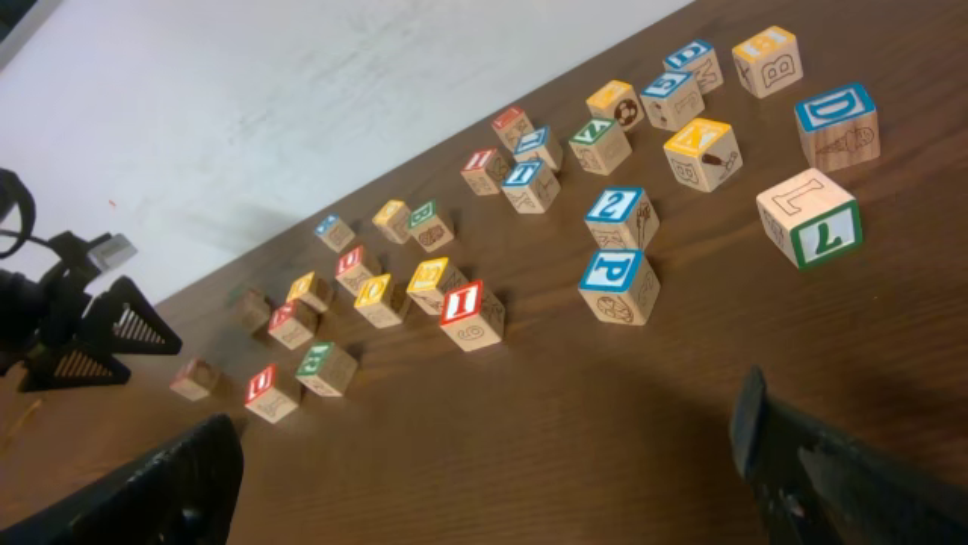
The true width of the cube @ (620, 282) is 4.4 centimeters.
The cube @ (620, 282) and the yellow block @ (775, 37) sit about 21.6 centimeters from each other.
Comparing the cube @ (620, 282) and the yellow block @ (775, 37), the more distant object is the yellow block.
